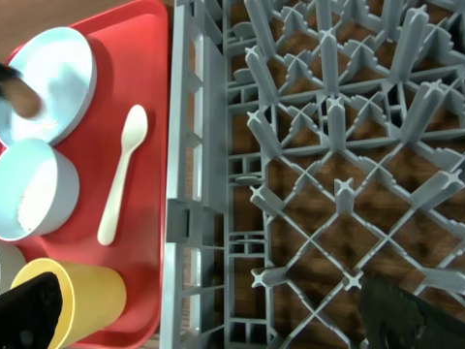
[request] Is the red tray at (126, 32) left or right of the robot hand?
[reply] left
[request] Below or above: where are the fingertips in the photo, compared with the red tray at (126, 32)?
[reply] below
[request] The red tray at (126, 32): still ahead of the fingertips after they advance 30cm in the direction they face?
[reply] yep
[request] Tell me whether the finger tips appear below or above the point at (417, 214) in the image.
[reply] below
